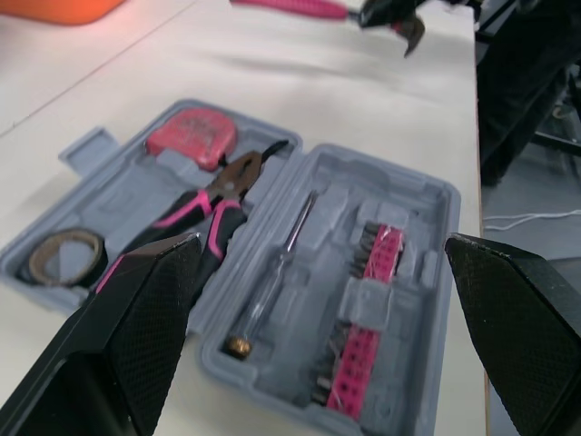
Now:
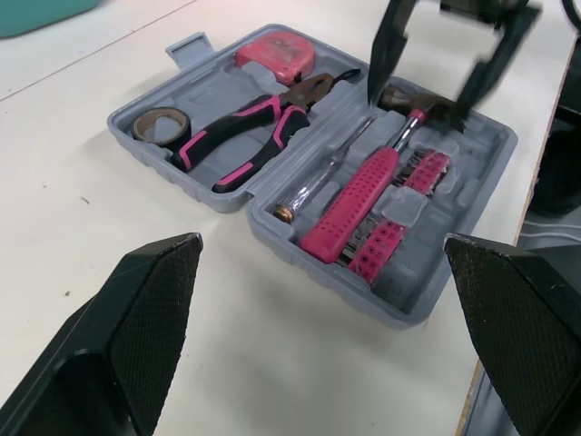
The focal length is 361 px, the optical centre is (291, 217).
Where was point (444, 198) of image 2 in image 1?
[408, 280]
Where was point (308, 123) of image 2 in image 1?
[245, 218]
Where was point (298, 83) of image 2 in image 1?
[224, 167]
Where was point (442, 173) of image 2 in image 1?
[399, 252]
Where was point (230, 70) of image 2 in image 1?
[142, 161]
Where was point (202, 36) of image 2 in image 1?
[102, 131]
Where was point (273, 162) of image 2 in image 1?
[215, 280]
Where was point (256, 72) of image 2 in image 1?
[174, 162]
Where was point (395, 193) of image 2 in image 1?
[358, 289]
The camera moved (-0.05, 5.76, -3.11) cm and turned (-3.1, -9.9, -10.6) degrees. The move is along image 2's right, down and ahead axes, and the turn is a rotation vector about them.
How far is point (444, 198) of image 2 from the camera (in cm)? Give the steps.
Match in image 1: (408, 280)
Lens distortion: small
Without the rotation = (408, 280) rotated by (3.1, 9.9, 10.6) degrees = (467, 292)
Disparity in y = 292 - 198 = 94 px
Pixels from centre = 292 - 217 = 75 px
Depth = (focal length × move down - pixels from centre × move ahead) / disparity = (361 × 5.76 - 75 × (-3.11)) / 94 = (2079.36 - (-233.25)) / 94 = 2312.61 / 94 = 24.6 cm
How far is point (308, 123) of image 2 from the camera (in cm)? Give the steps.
Match in image 1: (245, 218)
Lens distortion: small
Without the rotation = (245, 218) rotated by (3.1, 9.9, 10.6) degrees = (310, 196)
Disparity in y = 196 - 123 = 73 px
Pixels from centre = 196 - 217 = -21 px
Depth = (focal length × move down - pixels from centre × move ahead) / disparity = (361 × 5.76 - (-21) × (-3.11)) / 73 = (2079.36 - 65.31) / 73 = 2014.05 / 73 = 27.6 cm
